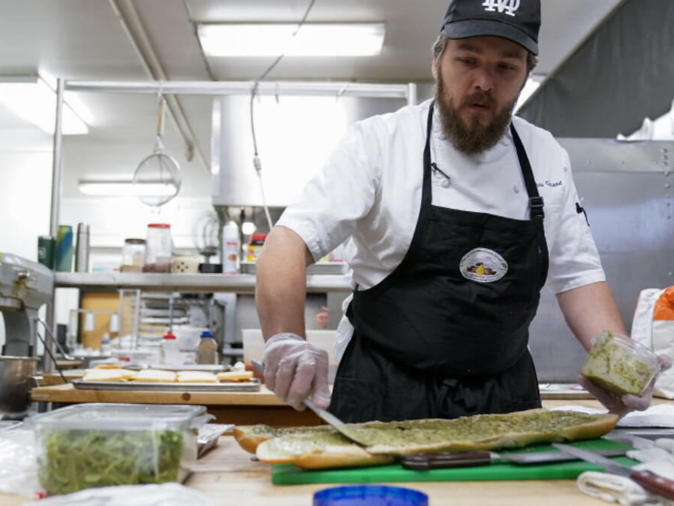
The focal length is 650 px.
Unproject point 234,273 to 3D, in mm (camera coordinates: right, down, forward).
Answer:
(-501, 100, 3178)

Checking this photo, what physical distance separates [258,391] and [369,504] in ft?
5.57

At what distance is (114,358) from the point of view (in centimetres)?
366

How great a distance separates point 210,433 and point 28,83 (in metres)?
5.59

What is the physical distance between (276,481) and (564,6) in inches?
188

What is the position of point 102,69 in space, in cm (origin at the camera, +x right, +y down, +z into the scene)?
(-210, -163, 581)

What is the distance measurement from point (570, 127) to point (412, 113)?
11.7 feet

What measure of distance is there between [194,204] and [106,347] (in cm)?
362

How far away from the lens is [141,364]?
324 centimetres

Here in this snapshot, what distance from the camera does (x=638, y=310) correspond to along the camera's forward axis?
292 cm

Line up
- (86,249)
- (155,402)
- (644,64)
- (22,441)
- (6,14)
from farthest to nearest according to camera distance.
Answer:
(6,14)
(644,64)
(86,249)
(155,402)
(22,441)

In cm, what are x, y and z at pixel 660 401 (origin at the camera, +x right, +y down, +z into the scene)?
(129, 59, 266)

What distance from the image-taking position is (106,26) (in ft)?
16.4

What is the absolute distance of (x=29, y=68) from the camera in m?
5.74

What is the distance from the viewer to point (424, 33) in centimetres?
527

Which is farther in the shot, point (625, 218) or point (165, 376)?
point (625, 218)

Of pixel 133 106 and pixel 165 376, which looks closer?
pixel 165 376

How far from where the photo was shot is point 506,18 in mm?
1546

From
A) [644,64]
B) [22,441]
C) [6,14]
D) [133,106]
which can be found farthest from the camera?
[133,106]

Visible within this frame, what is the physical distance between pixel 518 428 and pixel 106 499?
797mm

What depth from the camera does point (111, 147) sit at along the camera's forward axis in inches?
307

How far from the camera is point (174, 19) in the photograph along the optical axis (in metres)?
4.94

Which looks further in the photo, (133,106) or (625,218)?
(133,106)
